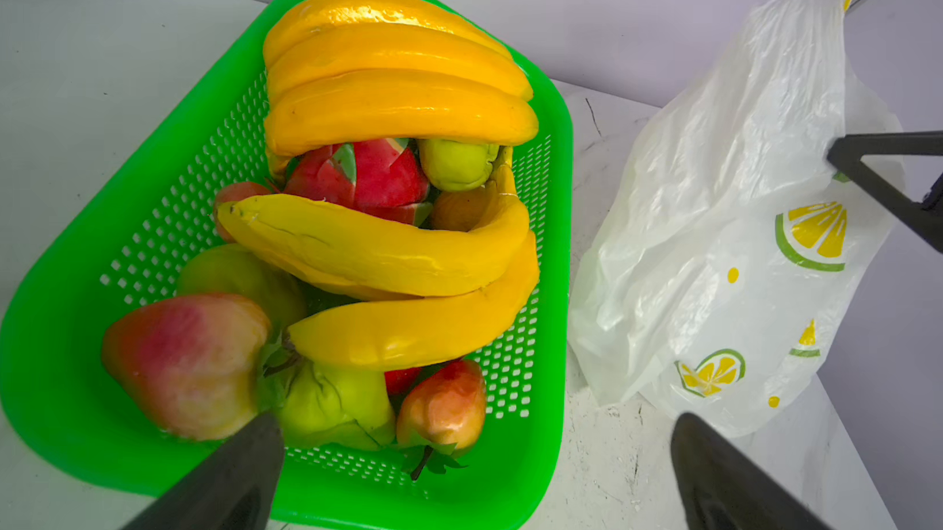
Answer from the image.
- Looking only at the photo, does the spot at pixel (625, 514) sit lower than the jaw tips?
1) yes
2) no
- 1) yes
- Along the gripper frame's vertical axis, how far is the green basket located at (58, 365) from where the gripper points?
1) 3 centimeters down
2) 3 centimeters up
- 1) 3 centimeters down
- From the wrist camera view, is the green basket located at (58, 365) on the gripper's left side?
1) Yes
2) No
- 1) Yes
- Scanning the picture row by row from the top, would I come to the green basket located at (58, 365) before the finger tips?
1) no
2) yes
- 2) yes
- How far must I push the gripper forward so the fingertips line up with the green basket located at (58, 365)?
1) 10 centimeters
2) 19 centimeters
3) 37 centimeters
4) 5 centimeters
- 4) 5 centimeters
